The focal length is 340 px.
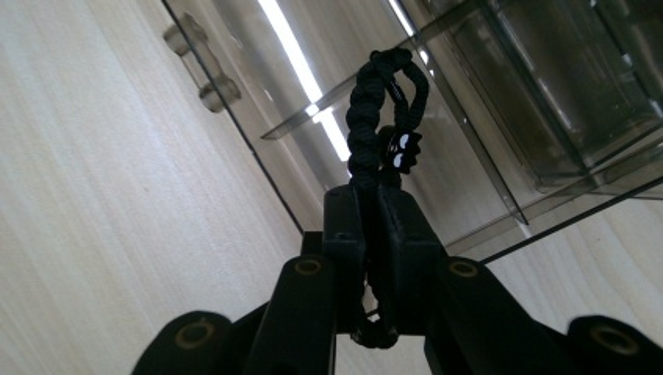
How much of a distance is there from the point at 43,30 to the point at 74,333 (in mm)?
141

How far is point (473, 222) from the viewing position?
0.16m

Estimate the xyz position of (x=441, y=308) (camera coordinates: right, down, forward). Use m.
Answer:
(0.020, 0.022, 0.062)

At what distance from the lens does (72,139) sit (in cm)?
15.6

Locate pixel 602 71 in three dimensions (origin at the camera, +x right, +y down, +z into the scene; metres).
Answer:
(0.124, -0.053, 0.153)

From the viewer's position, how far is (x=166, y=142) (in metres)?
0.16

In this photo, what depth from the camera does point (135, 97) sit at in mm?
156

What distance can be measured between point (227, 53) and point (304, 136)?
51 mm

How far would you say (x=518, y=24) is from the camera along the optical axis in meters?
0.15

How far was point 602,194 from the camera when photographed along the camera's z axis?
120 mm

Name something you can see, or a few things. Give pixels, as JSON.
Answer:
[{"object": "black braided cord", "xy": [380, 102]}]

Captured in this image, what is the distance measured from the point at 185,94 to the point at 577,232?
195 millimetres

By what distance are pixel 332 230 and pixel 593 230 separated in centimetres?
15.0

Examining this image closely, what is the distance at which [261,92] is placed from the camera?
15.5 centimetres

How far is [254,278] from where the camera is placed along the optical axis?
159 mm
